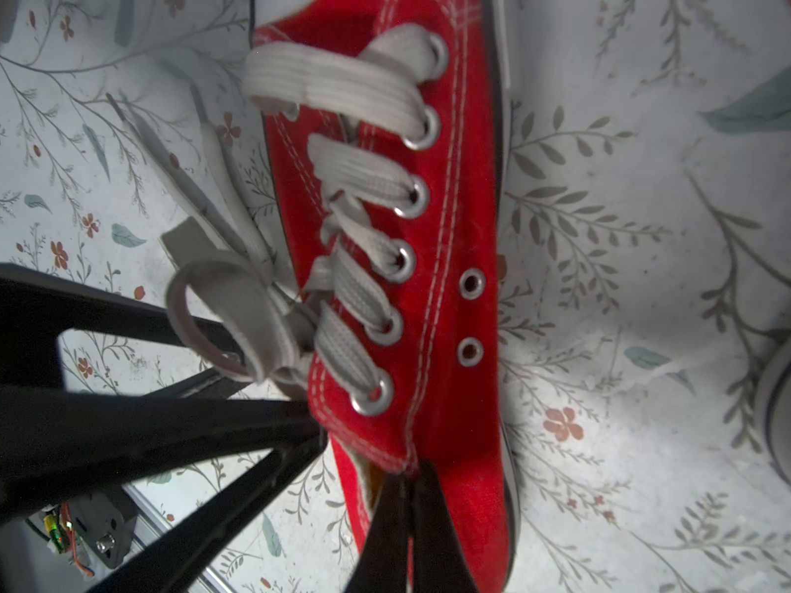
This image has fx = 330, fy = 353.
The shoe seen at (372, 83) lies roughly 9.8 cm from the fingertips.
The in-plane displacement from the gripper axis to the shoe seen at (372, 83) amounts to 1.1 cm to the left and 9.3 cm up.
